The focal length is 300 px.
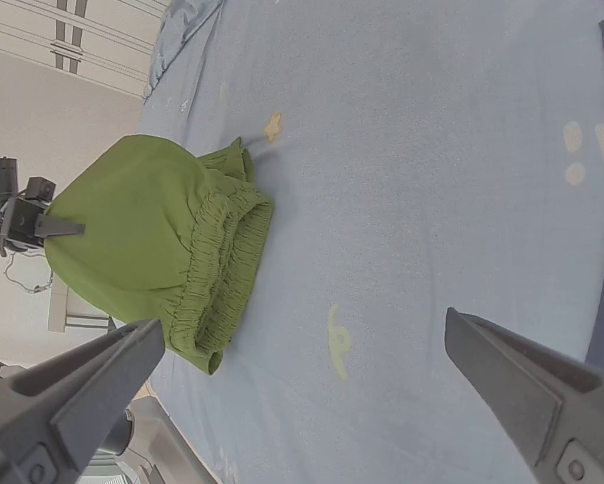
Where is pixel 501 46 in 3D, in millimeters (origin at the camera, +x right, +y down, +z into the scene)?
(128, -115, 144)

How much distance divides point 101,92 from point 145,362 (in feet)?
9.982

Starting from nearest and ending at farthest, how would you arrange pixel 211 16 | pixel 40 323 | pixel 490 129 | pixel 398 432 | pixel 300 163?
1. pixel 490 129
2. pixel 398 432
3. pixel 300 163
4. pixel 211 16
5. pixel 40 323

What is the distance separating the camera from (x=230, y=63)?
46.9 cm

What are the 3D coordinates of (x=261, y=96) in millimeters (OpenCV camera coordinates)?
(-54, -187, 365)

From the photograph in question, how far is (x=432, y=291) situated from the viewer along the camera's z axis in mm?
178

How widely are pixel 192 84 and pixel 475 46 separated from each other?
2.167ft

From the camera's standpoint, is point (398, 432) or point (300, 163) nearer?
point (398, 432)

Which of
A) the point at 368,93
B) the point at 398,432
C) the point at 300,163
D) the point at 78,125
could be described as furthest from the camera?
the point at 78,125

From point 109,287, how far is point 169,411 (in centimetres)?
28.7

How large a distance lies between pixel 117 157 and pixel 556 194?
1.330 ft

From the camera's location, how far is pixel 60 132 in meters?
2.154

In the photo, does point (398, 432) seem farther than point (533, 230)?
Yes

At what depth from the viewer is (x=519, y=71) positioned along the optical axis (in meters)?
0.137

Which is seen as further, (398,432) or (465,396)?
(398,432)

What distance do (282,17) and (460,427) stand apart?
0.479 metres

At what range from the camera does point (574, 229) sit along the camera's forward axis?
0.119 meters

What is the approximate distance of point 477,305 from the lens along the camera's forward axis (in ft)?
0.514

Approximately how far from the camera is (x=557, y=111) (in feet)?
0.404

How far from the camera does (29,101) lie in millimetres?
1884

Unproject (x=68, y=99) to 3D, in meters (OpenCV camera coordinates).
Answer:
(-2.085, -1.152, 2.073)

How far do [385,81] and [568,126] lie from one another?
0.459ft

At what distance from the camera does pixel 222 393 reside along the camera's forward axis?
1.136 ft
